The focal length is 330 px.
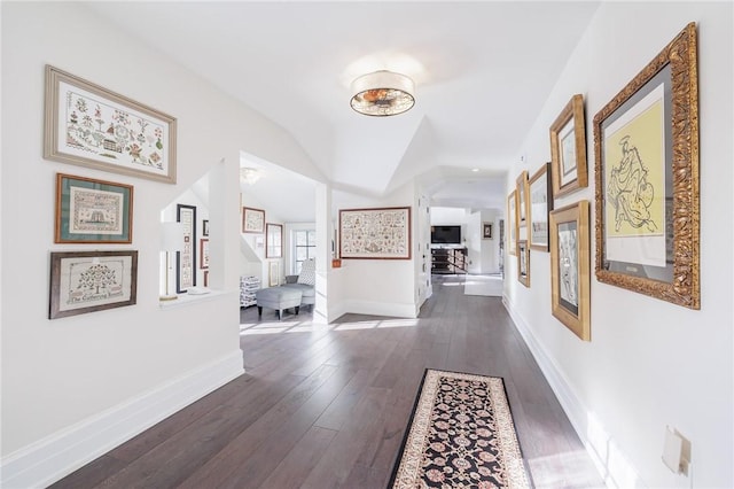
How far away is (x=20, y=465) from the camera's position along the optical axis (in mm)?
1496

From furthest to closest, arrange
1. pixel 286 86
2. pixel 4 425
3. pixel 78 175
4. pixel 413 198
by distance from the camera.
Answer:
1. pixel 413 198
2. pixel 286 86
3. pixel 78 175
4. pixel 4 425

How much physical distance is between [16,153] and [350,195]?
13.5 feet

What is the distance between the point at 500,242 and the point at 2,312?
507 inches

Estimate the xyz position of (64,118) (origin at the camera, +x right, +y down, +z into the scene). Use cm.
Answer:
(-157, -65, 169)

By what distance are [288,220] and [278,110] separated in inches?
184

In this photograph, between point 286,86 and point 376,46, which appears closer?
point 376,46

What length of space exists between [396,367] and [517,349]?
143 cm

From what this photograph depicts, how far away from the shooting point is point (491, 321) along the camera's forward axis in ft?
15.6

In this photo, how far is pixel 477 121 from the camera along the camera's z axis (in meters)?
3.30

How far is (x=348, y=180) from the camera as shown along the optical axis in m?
4.59

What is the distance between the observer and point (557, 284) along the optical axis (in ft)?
7.79

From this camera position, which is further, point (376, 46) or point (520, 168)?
point (520, 168)

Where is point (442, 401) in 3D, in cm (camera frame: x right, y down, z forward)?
(55, 114, 238)

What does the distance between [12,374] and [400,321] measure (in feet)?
13.1

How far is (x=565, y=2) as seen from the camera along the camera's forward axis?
5.50 feet

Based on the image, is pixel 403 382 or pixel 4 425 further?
pixel 403 382

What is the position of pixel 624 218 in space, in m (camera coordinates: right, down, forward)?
(1.12, -0.11, 1.42)

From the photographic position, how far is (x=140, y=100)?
81.3 inches

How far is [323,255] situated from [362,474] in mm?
3329

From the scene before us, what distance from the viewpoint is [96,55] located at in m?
1.83

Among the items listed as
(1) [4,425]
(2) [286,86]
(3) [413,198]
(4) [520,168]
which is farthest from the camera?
(3) [413,198]

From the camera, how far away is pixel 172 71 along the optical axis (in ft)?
7.44
